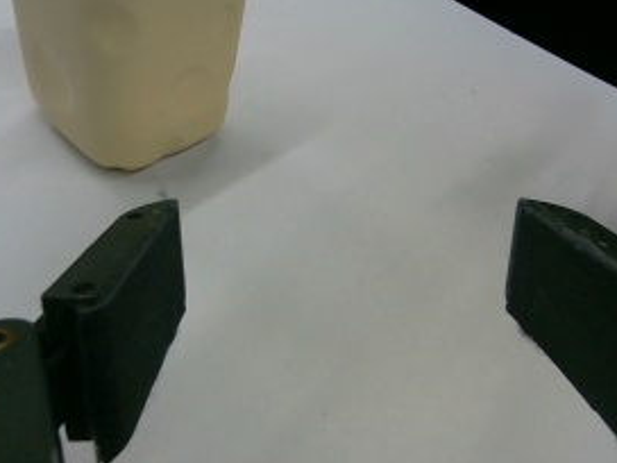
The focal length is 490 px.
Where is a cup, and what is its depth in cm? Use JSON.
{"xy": [128, 14], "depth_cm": 18.4}
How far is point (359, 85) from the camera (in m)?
0.37
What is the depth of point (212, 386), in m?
0.19
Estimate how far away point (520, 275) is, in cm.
9.3
